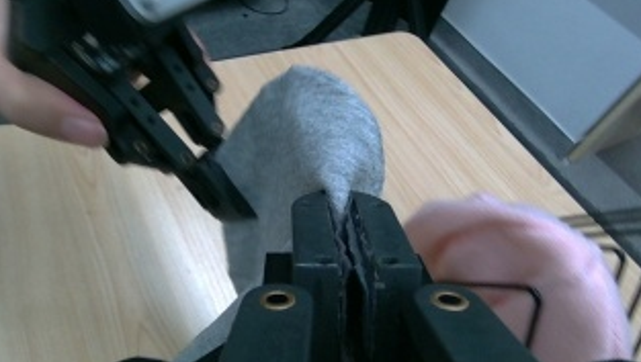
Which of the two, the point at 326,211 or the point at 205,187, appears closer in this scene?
the point at 326,211

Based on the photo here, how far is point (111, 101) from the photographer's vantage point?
18.2cm

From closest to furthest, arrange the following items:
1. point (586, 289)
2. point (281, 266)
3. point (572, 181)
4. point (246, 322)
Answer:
point (246, 322)
point (281, 266)
point (586, 289)
point (572, 181)

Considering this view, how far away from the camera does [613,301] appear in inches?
7.64

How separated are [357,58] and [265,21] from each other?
1099 millimetres

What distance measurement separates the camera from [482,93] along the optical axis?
64.14 inches

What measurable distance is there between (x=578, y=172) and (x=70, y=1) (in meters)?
1.594

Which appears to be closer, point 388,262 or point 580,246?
point 388,262

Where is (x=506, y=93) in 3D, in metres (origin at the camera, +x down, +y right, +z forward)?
(-0.307, 0.650, 1.599)

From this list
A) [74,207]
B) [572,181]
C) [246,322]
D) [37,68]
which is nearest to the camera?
[246,322]

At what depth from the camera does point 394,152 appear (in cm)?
49.8

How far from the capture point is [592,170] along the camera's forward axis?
4.872 ft

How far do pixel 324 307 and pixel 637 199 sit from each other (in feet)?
5.561

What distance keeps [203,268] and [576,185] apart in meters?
1.392

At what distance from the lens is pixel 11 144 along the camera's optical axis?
15.69 inches

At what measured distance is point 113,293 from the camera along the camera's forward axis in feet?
1.098

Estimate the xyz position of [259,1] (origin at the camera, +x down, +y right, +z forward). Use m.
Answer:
(-0.661, -0.228, 1.653)

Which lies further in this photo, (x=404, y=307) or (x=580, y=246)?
(x=580, y=246)

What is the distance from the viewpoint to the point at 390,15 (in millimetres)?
1573

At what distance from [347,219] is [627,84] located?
1470 millimetres

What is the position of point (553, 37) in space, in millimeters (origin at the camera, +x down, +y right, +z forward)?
(-439, 715, 1414)

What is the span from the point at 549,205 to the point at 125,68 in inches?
18.20

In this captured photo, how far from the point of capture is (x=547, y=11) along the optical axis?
1.408 metres
